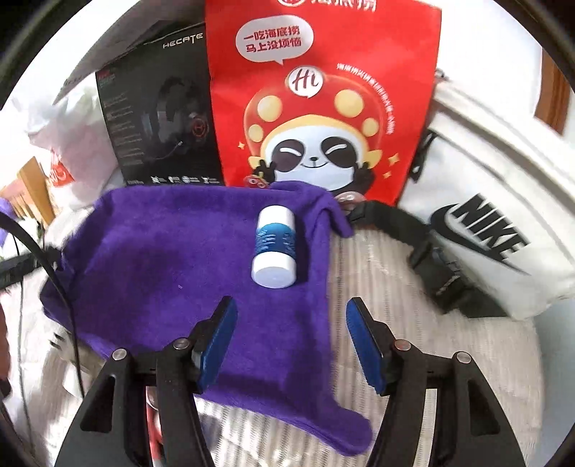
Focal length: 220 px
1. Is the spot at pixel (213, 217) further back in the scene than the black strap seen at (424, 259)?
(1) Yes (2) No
(1) Yes
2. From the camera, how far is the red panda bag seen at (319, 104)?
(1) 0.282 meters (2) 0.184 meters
(2) 0.184 meters
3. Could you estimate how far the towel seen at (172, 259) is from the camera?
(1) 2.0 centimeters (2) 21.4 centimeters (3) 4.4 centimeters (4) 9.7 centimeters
(2) 21.4 centimeters
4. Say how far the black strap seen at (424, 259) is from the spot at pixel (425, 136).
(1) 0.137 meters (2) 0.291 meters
(1) 0.137 meters
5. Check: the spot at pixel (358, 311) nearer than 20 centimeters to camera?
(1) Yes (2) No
(1) Yes
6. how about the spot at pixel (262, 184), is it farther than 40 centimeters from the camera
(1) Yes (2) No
(2) No
